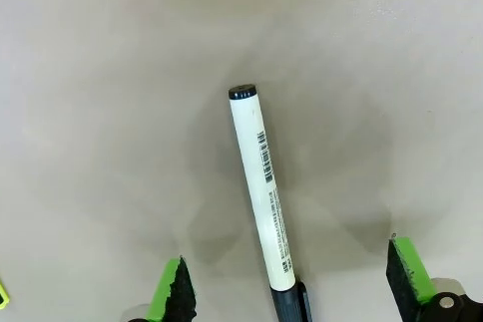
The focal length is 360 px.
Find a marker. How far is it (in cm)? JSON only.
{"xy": [288, 290], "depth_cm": 15.1}
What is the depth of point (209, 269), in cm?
15.9
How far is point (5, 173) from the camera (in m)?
0.146
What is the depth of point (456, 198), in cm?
14.1
